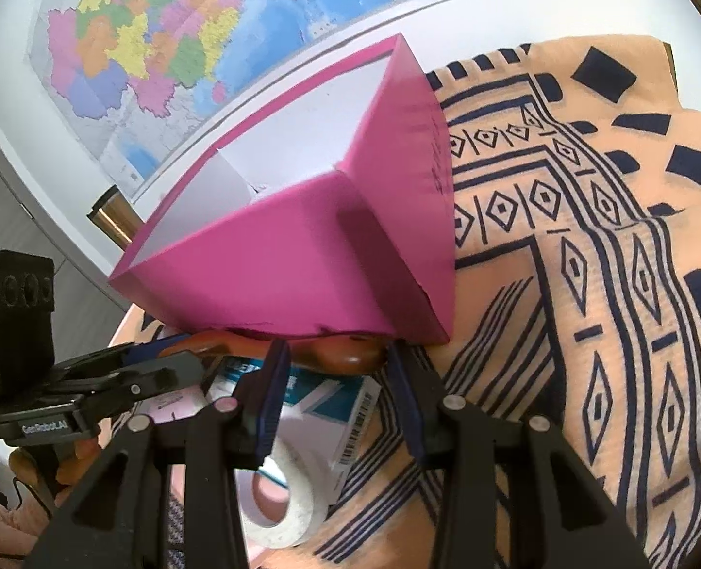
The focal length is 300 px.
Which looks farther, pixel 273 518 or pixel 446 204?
pixel 446 204

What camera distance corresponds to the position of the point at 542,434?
0.199 feet

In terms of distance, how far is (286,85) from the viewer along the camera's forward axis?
0.314 m

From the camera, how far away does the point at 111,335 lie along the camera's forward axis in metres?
1.086

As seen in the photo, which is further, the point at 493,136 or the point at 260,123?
the point at 260,123

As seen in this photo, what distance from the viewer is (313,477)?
0.330ft

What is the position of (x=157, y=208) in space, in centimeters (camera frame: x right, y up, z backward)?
(-22.0, 8.5, -28.2)

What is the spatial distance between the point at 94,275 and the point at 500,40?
5.339 ft

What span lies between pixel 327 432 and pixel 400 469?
0.121 feet

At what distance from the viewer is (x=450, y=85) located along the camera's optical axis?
0.769 ft

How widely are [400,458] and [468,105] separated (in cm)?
29.8

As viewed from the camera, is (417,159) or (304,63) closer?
(417,159)

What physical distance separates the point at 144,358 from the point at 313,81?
296mm

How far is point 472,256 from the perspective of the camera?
165 mm

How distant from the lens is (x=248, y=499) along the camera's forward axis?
0.113 meters

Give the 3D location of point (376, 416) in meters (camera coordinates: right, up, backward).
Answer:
(0.013, -0.065, -0.135)

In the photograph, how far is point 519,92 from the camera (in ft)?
0.687

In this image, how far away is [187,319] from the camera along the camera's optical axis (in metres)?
0.217

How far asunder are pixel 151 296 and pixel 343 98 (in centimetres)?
26.2

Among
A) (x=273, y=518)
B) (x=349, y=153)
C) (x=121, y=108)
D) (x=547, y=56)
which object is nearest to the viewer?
(x=349, y=153)

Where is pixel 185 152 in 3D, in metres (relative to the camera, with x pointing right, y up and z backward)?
(-0.299, 0.239, -0.446)

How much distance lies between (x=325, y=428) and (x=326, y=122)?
29.8 centimetres

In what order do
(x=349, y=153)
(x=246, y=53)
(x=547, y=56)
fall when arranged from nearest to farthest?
1. (x=349, y=153)
2. (x=547, y=56)
3. (x=246, y=53)
